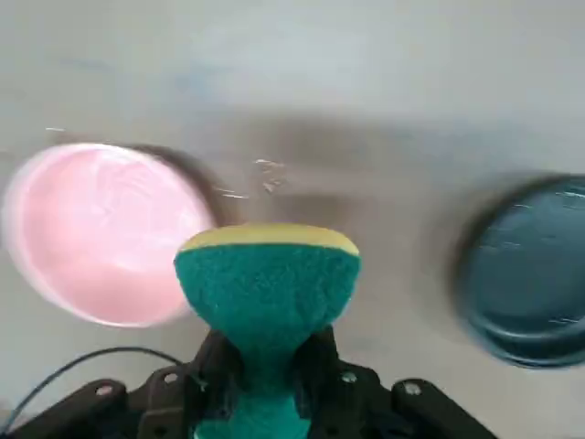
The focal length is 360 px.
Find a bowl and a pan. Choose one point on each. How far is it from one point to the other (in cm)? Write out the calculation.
Bowl: pixel (105, 233), depth ~ 27.2 cm
Pan: pixel (526, 270), depth ~ 28.7 cm
Offset in the image plane ~ 33.8 cm
Depth offset = 28.7 - 27.2 = 1.5 cm
Total distance = sqrt(offset in the image plane**2 + depth offset**2) = sqrt(33.8**2 + 1.5**2) = 33.8 cm
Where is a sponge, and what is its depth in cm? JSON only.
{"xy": [267, 293], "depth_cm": 12.1}
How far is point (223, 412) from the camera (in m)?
0.109
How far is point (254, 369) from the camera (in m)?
0.125
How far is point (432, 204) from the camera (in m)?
0.275
